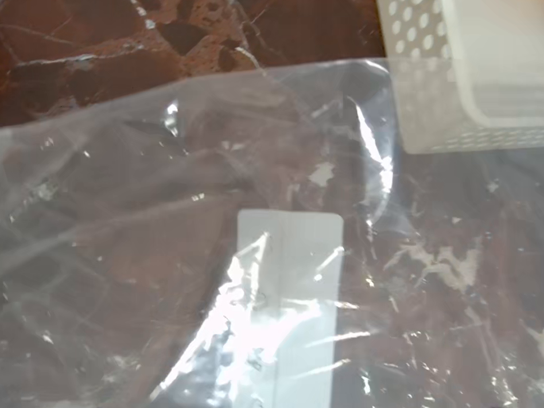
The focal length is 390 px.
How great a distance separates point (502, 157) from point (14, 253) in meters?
0.363

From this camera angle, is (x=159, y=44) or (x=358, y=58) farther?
(x=358, y=58)

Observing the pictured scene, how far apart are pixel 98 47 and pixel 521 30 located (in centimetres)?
36.7

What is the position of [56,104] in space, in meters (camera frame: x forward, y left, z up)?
(0.239, 0.127, 0.055)

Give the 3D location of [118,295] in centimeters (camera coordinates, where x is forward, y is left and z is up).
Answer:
(22.8, 8.8, -5.0)

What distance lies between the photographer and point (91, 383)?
0.216 metres

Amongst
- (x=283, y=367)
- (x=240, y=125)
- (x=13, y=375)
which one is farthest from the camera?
(x=240, y=125)

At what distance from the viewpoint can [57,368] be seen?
8.41 inches

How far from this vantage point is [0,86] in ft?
0.763

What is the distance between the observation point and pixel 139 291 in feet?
0.760

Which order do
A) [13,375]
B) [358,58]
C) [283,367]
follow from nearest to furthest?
1. [13,375]
2. [283,367]
3. [358,58]

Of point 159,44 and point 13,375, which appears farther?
point 159,44

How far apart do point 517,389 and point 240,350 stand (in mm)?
223

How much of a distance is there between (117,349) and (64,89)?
0.147 m

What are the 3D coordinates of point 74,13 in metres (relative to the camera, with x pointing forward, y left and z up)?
(0.252, 0.122, 0.111)

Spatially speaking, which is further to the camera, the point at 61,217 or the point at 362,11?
the point at 362,11

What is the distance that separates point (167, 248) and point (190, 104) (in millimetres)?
90

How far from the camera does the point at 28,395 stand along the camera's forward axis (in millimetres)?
208

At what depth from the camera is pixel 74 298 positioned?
22.2cm

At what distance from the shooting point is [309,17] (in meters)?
0.298

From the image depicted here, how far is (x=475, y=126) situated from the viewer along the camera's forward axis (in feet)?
0.741

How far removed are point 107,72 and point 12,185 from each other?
0.273 feet

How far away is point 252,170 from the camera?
26.4 cm
